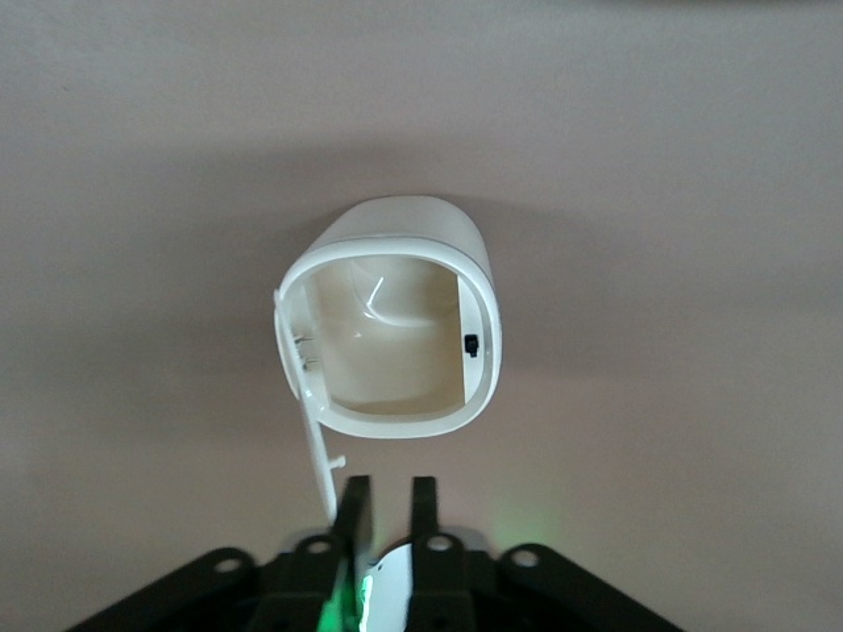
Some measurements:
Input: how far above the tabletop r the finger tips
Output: 27.8cm
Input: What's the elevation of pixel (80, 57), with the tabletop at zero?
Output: 0.0cm
